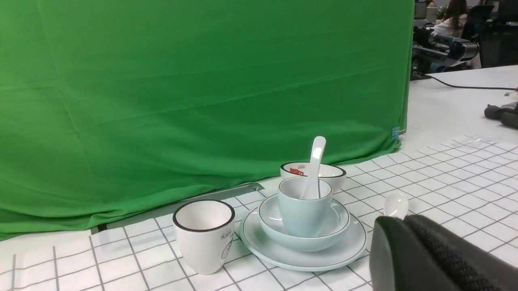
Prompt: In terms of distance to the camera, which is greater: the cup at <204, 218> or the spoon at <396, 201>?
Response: the spoon

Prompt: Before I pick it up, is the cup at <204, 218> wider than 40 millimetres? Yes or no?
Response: yes

